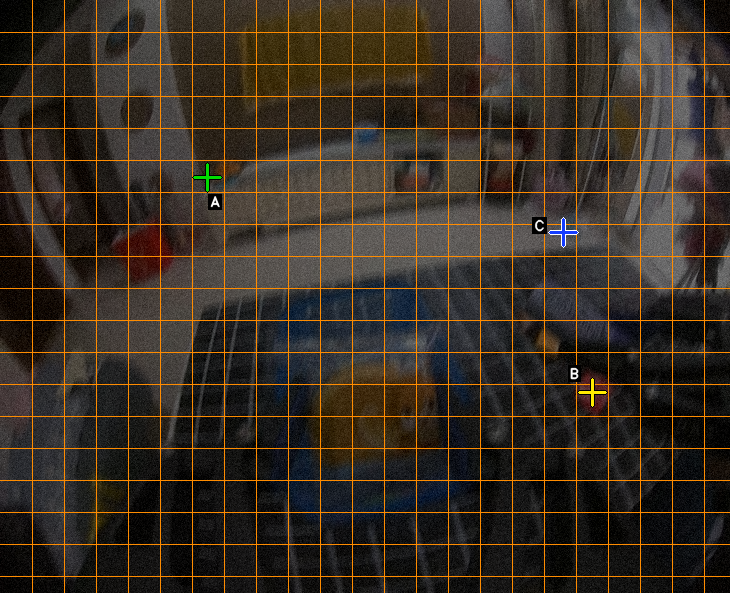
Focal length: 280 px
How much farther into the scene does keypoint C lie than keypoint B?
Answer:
109.5 cm
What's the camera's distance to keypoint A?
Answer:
159.0 cm
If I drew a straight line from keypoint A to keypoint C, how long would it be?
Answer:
242.9 cm
